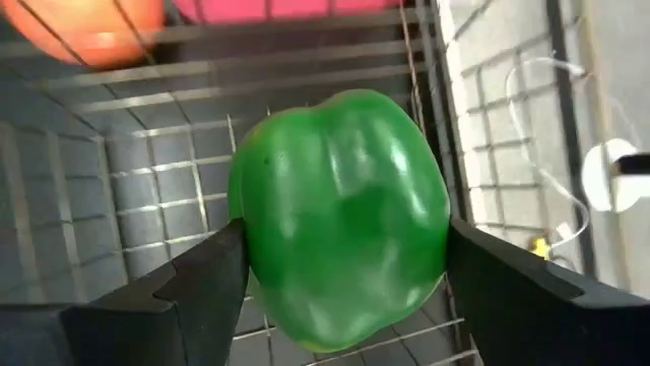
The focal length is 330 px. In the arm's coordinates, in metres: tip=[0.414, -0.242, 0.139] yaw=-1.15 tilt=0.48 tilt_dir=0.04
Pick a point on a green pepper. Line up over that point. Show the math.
Green pepper: pixel (340, 212)
Spot straight below the gripper: (355, 237)
Offset right in the picture ≈ -0.008 m
Offset up in the picture ≈ 0.008 m
Picture right, in the arm's axes = (cos(yaw), sin(yaw)) = (cos(-1.15), sin(-1.15)) = (0.408, -0.913)
Picture up, in the arm's axes = (-sin(yaw), cos(yaw)) = (0.913, 0.408)
Move = offset right · picture right + offset up · picture up = -0.008 · (0.408, -0.913) + 0.008 · (0.913, 0.408) = (0.004, 0.011) m
Goal = tip + move = (0.414, -0.242) + (0.004, 0.011) = (0.418, -0.231) m
Length of the move = √(0.004² + 0.011²) = 0.012 m
Lined up to begin with (within 0.02 m)? 0.012 < 0.02, so yes
